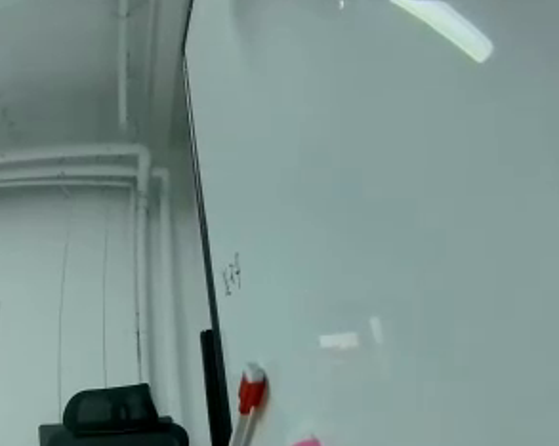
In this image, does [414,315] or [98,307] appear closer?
[414,315]

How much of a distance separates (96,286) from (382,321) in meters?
1.99

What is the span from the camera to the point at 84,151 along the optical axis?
1.74 metres

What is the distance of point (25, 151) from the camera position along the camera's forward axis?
5.194ft

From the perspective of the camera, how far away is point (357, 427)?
90 mm

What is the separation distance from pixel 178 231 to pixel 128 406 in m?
1.50

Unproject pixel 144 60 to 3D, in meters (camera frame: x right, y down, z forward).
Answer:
(-0.846, -1.171, 1.855)

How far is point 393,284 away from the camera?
0.302 ft

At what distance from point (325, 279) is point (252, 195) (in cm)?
9.9

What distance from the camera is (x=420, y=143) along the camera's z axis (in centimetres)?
9.0

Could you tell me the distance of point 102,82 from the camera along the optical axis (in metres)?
2.02

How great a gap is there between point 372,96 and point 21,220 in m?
2.46

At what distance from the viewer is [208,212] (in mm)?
316

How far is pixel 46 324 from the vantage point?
1.36m

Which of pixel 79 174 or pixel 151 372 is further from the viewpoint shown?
pixel 79 174

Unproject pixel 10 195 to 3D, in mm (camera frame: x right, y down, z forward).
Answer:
(-2042, -385, 1746)

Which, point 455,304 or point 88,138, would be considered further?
point 88,138

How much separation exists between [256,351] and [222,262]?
0.10 metres

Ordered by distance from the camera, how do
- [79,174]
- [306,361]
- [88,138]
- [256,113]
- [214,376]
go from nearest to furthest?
[306,361], [256,113], [214,376], [79,174], [88,138]

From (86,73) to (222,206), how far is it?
2422 millimetres

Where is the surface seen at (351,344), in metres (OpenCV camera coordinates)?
(0.029, 0.044, 0.103)

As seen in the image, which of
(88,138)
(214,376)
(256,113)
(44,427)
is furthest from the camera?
(88,138)

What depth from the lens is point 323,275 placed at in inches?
4.95
